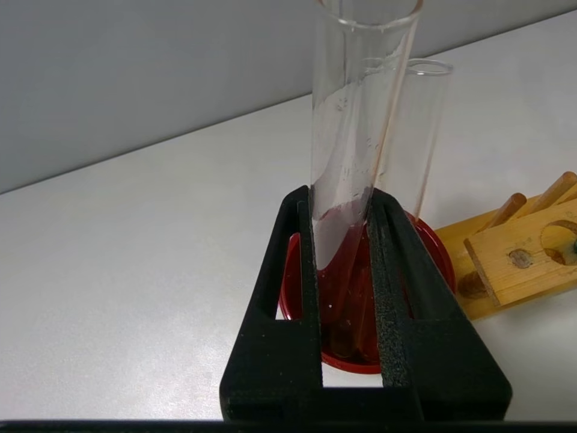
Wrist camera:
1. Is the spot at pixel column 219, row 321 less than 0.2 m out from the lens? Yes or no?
no
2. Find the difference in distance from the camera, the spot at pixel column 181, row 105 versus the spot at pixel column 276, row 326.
Relative to the camera, the spot at pixel column 181, row 105 is deeper than the spot at pixel column 276, row 326 by 0.238 m.
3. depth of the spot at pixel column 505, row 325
Looking through the camera, the spot at pixel column 505, row 325 is about 0.244 m away.
